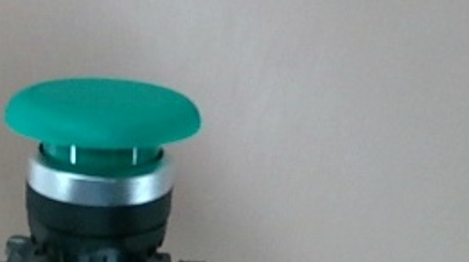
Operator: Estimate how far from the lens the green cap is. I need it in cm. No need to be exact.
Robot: 13 centimeters
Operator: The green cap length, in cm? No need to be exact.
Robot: 4 centimeters
